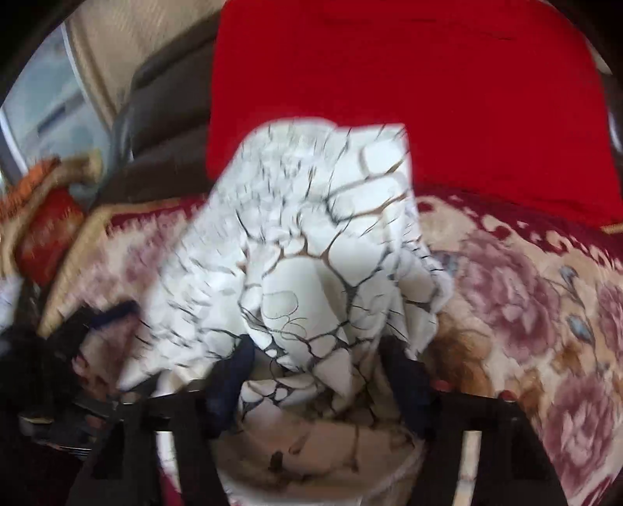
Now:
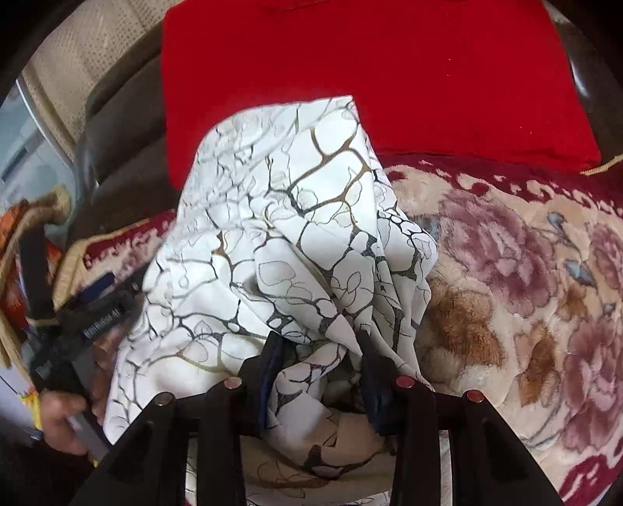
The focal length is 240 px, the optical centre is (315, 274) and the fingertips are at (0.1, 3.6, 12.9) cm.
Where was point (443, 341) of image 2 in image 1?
[441, 372]
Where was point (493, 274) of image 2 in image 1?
[498, 318]
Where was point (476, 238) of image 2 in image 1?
[489, 281]
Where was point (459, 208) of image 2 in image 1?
[478, 250]
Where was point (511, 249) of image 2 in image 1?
[519, 296]
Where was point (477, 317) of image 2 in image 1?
[475, 355]
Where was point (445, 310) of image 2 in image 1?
[448, 344]
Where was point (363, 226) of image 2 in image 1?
[395, 247]
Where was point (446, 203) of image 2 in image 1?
[467, 243]
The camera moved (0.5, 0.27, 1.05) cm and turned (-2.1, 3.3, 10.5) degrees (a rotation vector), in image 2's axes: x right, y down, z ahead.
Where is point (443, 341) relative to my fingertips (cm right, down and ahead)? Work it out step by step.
Match in image 1: (441, 372)
Lens distortion: too large to triangulate
Depth by eye ≈ 11.6 cm
Right of the camera ≈ 7.1 cm
Down from the camera ≈ 3.8 cm
From the fingertips = (right, down, depth) − fingertips = (7.1, 3.8, 11.6) − (0.1, 3.6, 12.9) = (7.0, 0.2, -1.3) cm
Between the fingers? no
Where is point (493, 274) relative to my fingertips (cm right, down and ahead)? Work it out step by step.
Match in image 1: (498, 318)
Lens distortion: too large to triangulate
Depth by eye ≈ 13.6 cm
Right of the camera ≈ 12.6 cm
Down from the camera ≈ 0.0 cm
From the fingertips = (right, down, depth) − fingertips = (12.6, 0.0, 13.6) − (0.1, 3.6, 12.9) = (12.5, -3.6, 0.7) cm
Between the fingers? no
